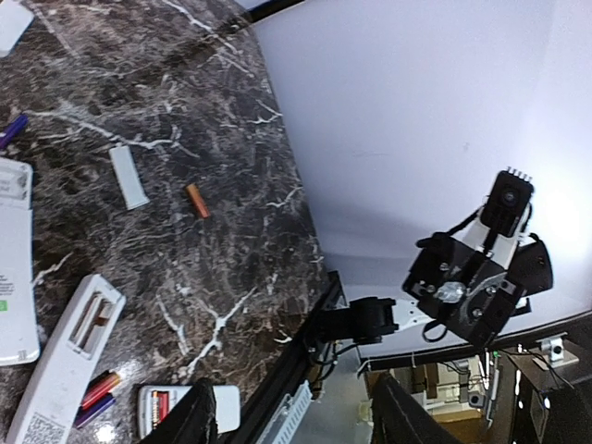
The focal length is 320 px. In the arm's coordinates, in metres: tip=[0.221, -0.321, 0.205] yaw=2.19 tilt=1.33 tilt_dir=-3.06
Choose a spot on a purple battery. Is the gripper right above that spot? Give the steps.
Purple battery: pixel (87, 415)
Spot straight below the gripper: (60, 368)
Error right in the picture ≈ 0.033 m
Error up in the picture ≈ -0.031 m
Picture right, in the arm's axes = (cos(yaw), sin(yaw)) = (cos(2.19), sin(2.19)) = (-0.580, 0.814)
Picture up, in the arm's axes = (-sin(yaw), cos(yaw)) = (-0.814, -0.580)
Move = error right * picture right + error up * picture up = 0.033 * (-0.580, 0.814) + (-0.031) * (-0.814, -0.580) = (0.006, 0.045) m
Goal = tip + move = (0.221, -0.321) + (0.006, 0.045) = (0.227, -0.276) m
Length of the move = sqrt(0.006^2 + 0.045^2) = 0.045 m
Lined up (within 0.02 m)? 0.045 >= 0.02, so no
